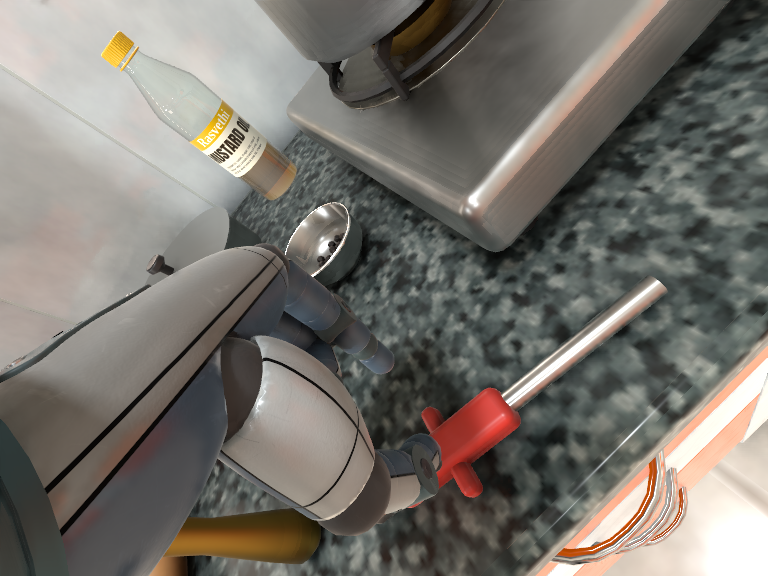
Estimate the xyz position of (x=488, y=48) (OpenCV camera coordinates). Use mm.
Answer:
(70, -161, 253)

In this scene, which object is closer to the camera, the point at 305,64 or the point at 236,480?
the point at 236,480

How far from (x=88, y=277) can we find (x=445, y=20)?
61.2 cm

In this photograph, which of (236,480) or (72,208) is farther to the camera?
(72,208)

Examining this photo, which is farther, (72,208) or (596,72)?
(72,208)

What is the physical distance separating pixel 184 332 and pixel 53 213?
62.7cm

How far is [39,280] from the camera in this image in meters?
0.554

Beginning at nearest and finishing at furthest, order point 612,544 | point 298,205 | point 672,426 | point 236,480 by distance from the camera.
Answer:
1. point 672,426
2. point 612,544
3. point 236,480
4. point 298,205

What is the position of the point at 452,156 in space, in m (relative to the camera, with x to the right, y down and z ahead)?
(0.041, -0.079, 0.226)

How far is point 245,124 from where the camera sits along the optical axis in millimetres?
489

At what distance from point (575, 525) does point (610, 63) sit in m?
0.237

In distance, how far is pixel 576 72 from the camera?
0.647 ft

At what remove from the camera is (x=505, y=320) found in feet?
0.825

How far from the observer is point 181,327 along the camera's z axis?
2.84 inches

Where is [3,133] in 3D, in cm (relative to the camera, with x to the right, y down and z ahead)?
(-46.5, -18.9, 46.0)

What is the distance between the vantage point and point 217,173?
1.955ft

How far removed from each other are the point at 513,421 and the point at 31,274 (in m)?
0.680

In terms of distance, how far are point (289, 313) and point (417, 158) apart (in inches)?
5.90

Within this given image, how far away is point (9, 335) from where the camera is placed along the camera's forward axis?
57.1 centimetres

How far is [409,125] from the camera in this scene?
0.270 m

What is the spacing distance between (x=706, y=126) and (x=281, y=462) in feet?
0.974

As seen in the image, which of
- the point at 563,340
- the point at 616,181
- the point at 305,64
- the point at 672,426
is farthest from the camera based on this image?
the point at 305,64

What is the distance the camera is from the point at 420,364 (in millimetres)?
276
